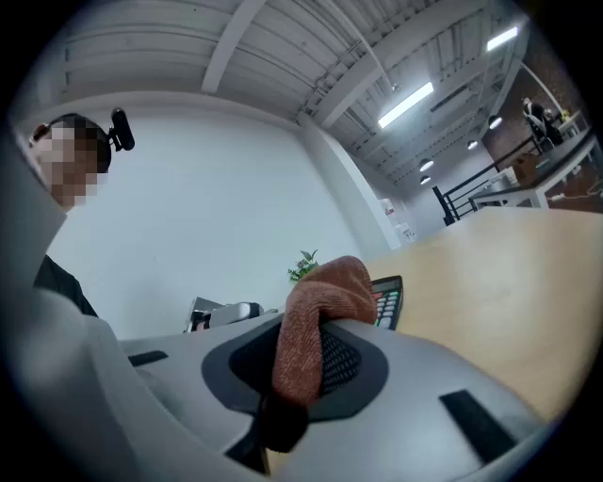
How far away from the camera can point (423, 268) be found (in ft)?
1.07

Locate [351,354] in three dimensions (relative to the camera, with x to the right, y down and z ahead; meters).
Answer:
(0.027, 0.059, 0.059)

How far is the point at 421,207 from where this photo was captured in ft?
15.92

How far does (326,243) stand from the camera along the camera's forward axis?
112.2 centimetres

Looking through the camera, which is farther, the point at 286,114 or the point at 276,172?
the point at 286,114

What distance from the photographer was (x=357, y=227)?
1.49m

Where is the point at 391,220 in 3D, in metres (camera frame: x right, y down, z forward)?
(1.329, -0.278, 1.846)

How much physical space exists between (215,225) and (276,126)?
5.336 feet

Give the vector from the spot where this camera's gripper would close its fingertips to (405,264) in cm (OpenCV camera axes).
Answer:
(39.8, 3.7, 34.5)

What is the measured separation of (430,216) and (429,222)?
0.791 ft

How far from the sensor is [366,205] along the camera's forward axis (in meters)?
1.39

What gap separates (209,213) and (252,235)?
264mm

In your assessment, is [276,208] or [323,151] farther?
[323,151]

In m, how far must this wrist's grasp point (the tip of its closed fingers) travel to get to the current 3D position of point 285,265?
0.72

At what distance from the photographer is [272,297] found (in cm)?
69.3

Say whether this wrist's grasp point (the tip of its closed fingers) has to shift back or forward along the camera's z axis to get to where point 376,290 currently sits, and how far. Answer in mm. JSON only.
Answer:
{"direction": "forward", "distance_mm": 172}

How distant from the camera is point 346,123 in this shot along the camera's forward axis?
2.27 meters

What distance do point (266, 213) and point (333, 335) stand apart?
2.909 ft

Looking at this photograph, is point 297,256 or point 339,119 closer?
point 297,256

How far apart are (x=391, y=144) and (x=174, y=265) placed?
516.1 cm

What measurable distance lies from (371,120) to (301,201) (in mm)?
2936

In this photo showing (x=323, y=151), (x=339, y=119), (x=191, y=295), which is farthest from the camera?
(x=339, y=119)

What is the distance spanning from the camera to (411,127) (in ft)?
8.67

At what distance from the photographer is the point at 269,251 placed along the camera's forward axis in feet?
2.61

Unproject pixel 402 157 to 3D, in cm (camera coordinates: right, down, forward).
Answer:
(369.0, -295.7, 401.7)

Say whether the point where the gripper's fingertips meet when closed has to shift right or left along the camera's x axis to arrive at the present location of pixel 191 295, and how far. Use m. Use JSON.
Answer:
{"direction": "left", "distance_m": 0.445}

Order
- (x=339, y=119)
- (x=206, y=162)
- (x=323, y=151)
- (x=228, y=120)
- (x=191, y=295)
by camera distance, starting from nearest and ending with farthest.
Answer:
1. (x=191, y=295)
2. (x=206, y=162)
3. (x=228, y=120)
4. (x=323, y=151)
5. (x=339, y=119)
